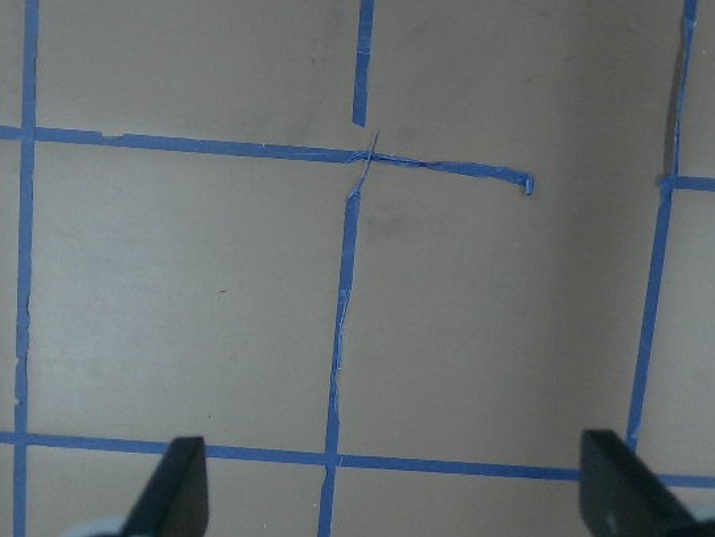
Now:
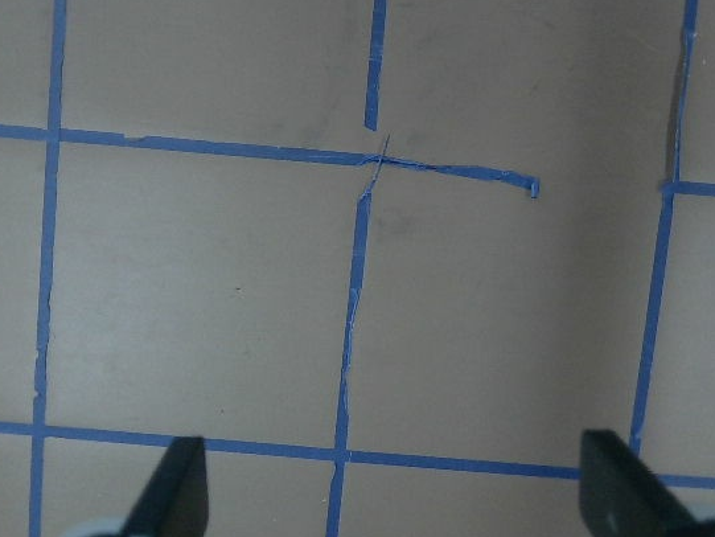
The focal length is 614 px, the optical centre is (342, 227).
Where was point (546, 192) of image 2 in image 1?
[541, 188]
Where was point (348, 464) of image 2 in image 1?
[339, 469]
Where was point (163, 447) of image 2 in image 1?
[149, 453]
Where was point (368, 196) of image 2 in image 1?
[356, 194]
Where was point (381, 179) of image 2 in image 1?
[370, 176]
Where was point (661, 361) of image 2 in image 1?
[659, 360]
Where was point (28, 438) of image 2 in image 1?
[10, 446]
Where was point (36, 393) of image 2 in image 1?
[17, 401]
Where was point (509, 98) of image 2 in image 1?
[502, 91]
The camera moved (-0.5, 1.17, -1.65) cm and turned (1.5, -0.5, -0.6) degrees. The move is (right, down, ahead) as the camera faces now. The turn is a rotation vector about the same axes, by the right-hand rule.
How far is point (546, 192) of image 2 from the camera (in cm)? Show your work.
Match in image 1: (541, 188)
Lens distortion: small
Corrected for the turn = (541, 188) rotated by (-1.5, 0.5, 0.6) degrees = (547, 206)
Shift in y = 206 - 192 = 14 px
Pixels from centre = 206 - 227 = -21 px
Depth = (focal length * move down - pixels from centre * move ahead) / shift = (614 * 1.17 - (-21) * (-1.65)) / 14 = (718.38 - 34.65) / 14 = 683.73 / 14 = 48.8 cm
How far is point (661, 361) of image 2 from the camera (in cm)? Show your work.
Match in image 1: (659, 360)
Lens distortion: small
Corrected for the turn = (659, 360) rotated by (-1.5, 0.5, 0.6) degrees = (666, 381)
Shift in y = 381 - 361 = 20 px
Pixels from centre = 381 - 227 = 154 px
Depth = (focal length * move down - pixels from centre * move ahead) / shift = (614 * 1.17 - 154 * (-1.65)) / 20 = (718.38 - (-254.1)) / 20 = 972.48 / 20 = 48.6 cm
